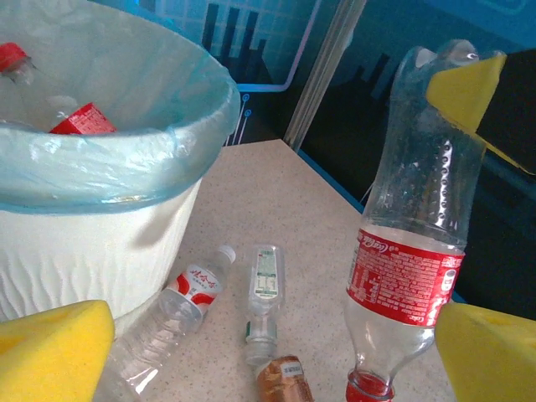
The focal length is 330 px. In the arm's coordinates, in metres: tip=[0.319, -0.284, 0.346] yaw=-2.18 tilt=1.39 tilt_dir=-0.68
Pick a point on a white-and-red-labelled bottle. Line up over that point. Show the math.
White-and-red-labelled bottle: pixel (180, 306)
Where the gripper would land: below the image
Gap right in the image: about -0.018 m
Gap up in the image: about 0.173 m
Image right, in the arm's axes = (cos(yaw), sin(yaw)) = (cos(-2.18), sin(-2.18)) = (-0.572, -0.820)
Image up, in the arm's axes = (-sin(yaw), cos(yaw)) = (0.820, -0.572)
Move = gap right * image right + gap up * image up = -0.018 * (-0.572, -0.820) + 0.173 * (0.820, -0.572) = (0.152, -0.084) m
New position = tip + move = (0.319, -0.284) + (0.152, -0.084) = (0.471, -0.368) m
Distance to move = sqrt(0.152^2 + (-0.084)^2) = 0.174 m
Lined up to begin with (within 0.02 m)? 0.174 >= 0.02, so no
